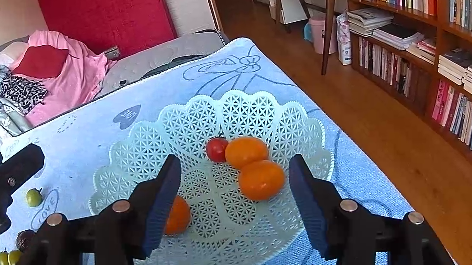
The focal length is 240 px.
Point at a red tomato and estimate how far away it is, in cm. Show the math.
Position in the image: (217, 148)
Endpoints: (214, 162), (217, 136)
Span in the image = sqrt((217 - 214)^2 + (162 - 136)^2) = 26 px
Physical span ≈ 2.8 cm
Distance from the camera = focal length * physical span / span in the image = 240 * 2.8 / 26 = 25.8 cm
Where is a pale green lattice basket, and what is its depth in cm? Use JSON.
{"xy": [142, 133], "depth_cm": 26.1}
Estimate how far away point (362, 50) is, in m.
1.565
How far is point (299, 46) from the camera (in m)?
2.317
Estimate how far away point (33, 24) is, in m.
2.226
